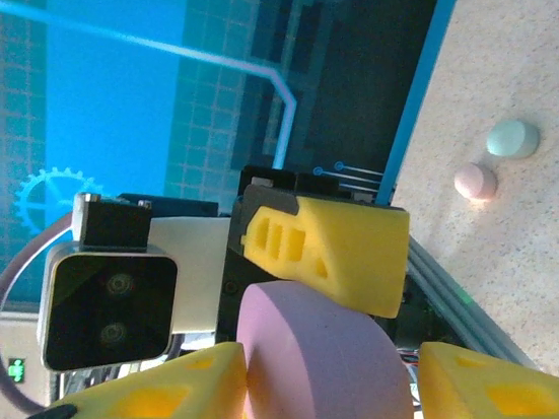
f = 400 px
- sideways offset of the pink nub located at 476,180 from fingertips: 18 cm to the right.
- depth of the case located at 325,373: 7 cm.
- estimated depth of the pink nub located at 476,180: 48 cm.
- the pale teal nub located at 512,137 along-axis offset from the fingertips: 36 cm.
